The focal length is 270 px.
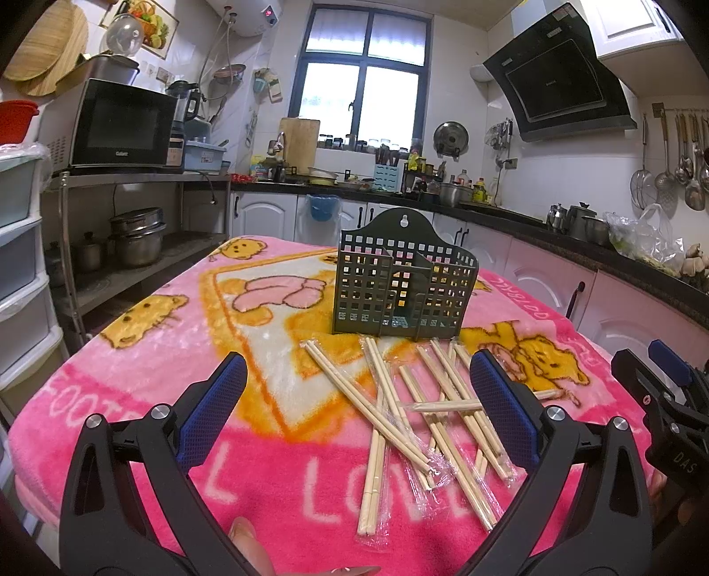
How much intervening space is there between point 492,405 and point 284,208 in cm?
160.8

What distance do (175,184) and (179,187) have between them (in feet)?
0.15

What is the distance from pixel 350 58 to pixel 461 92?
1006 mm

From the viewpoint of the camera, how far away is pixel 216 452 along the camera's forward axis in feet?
0.49

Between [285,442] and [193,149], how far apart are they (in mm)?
1374

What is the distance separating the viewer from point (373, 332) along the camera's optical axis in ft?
1.13

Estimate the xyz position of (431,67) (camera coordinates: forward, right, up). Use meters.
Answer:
(1.743, 0.666, 1.855)

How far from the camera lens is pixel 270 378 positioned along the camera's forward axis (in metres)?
0.24

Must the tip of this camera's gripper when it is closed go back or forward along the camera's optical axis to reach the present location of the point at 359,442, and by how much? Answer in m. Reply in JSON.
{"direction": "forward", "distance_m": 0.054}

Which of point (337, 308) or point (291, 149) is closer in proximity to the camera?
point (337, 308)

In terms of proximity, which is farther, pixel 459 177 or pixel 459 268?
pixel 459 177

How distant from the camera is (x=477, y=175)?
78.09 inches

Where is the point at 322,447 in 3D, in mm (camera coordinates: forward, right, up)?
(175, -23, -122)

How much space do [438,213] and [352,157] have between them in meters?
0.89

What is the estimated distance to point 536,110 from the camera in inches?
41.57

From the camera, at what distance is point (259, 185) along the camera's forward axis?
1497 millimetres

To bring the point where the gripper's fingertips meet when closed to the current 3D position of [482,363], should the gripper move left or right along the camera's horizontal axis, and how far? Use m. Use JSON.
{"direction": "right", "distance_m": 0.051}

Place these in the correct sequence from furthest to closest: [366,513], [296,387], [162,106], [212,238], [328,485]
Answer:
1. [212,238]
2. [162,106]
3. [296,387]
4. [328,485]
5. [366,513]

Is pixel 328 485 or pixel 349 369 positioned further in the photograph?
pixel 349 369

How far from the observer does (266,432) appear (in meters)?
0.18

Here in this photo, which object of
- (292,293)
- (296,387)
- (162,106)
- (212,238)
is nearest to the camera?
(296,387)

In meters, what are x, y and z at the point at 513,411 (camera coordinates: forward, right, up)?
(0.069, 0.051, -0.041)

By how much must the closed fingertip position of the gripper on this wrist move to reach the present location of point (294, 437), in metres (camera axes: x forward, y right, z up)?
(0.049, -0.045, -0.083)

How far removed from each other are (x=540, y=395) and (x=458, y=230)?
113.3 centimetres

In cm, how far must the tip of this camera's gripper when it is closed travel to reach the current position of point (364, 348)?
18.0

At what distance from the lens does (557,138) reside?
1073 mm

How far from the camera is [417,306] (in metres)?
0.34
